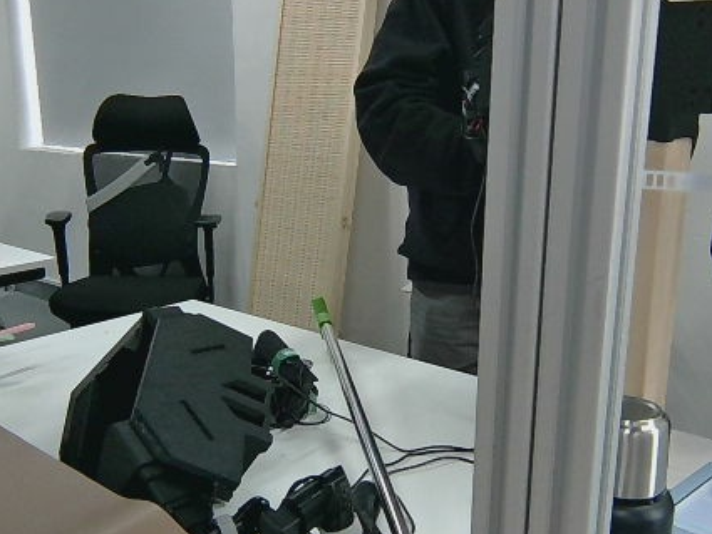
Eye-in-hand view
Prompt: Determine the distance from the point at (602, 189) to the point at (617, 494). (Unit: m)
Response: I'd say 0.279 meters.

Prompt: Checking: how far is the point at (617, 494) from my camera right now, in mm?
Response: Around 518 millimeters.

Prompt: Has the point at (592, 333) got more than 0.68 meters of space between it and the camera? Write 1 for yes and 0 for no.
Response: 0

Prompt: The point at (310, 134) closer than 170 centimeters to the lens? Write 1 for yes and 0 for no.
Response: 0

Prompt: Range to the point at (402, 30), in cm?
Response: 135.9 centimeters.

